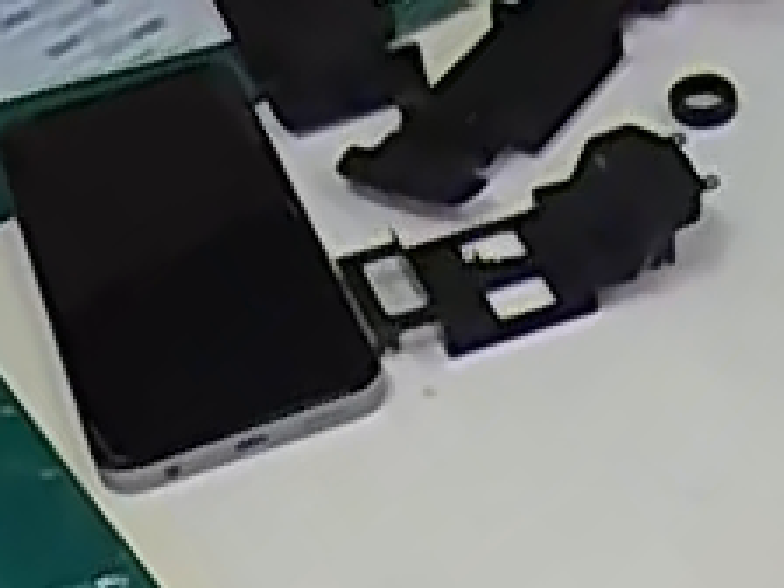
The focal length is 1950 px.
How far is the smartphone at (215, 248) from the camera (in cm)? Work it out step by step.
Edges: (128, 81), (249, 451)
Physical size parallel to the image plane: about 10.7 cm
Apparent size = sqrt((249 - 128)^2 + (451 - 81)^2) = 389 px
Depth = focal length * physical size / apparent size = 1950 * 10.7 / 389 = 53.6 cm
